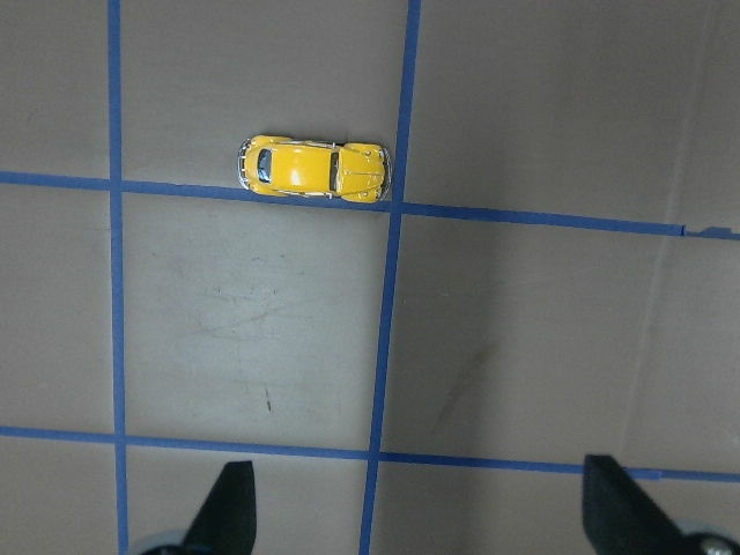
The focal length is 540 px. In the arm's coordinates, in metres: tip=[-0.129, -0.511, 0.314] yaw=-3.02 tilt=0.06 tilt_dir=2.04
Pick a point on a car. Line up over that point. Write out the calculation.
Car: at (279, 167)
Going straight down, the gripper lands at: (381, 282)
Error right in the picture ≈ -0.079 m
Error up in the picture ≈ 0.102 m
Picture right, in the arm's axes = (cos(yaw), sin(yaw)) = (cos(-3.02), sin(-3.02)) = (-0.993, -0.121)
Picture up, in the arm's axes = (-sin(yaw), cos(yaw)) = (0.121, -0.993)
Move = error right · picture right + error up · picture up = -0.079 · (-0.993, -0.121) + 0.102 · (0.121, -0.993) = (0.091, -0.092) m
Target = tip + move = (-0.129, -0.511) + (0.091, -0.092) = (-0.038, -0.603) m
Distance to move = √(0.091² + (-0.092)²) = 0.129 m
Lined up before the move (within 0.02 m)? 0.129 ≥ 0.02, so no
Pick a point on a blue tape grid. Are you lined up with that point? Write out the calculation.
Blue tape grid: at (117, 185)
Going straight down, the gripper lands at: (381, 282)
Error right in the picture ≈ -0.226 m
Error up in the picture ≈ 0.092 m
Picture right, in the arm's axes = (cos(yaw), sin(yaw)) = (cos(-3.02), sin(-3.02)) = (-0.993, -0.121)
Picture up, in the arm's axes = (-sin(yaw), cos(yaw)) = (0.121, -0.993)
Move = error right · picture right + error up · picture up = -0.226 · (-0.993, -0.121) + 0.092 · (0.121, -0.993) = (0.236, -0.064) m
Target = tip + move = (-0.129, -0.511) + (0.236, -0.064) = (0.107, -0.575) m
Distance to move = √(0.236² + (-0.064)²) = 0.245 m
Lined up (within 0.02 m)? 0.245 ≥ 0.02, so no
